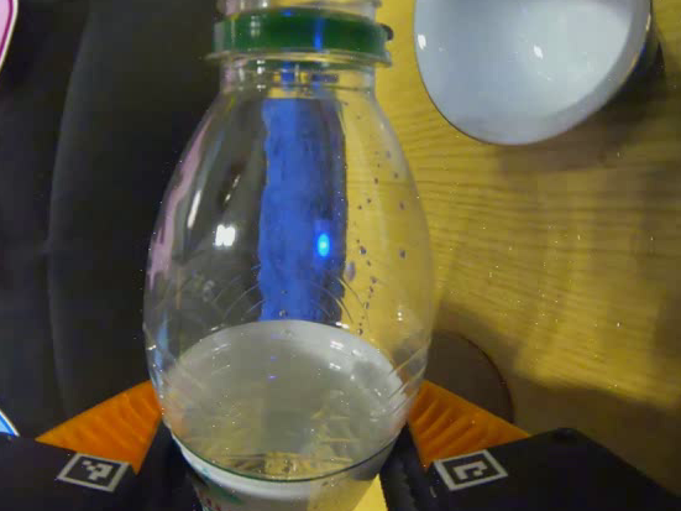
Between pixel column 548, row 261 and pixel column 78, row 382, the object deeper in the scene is pixel column 78, row 382.
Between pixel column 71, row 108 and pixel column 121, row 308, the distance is 0.248 m.
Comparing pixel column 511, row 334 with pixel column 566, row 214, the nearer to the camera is pixel column 566, row 214.
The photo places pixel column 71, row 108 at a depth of 0.306 m.
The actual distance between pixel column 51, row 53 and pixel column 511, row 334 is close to 0.479 m.
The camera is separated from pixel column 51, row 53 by 0.279 m.
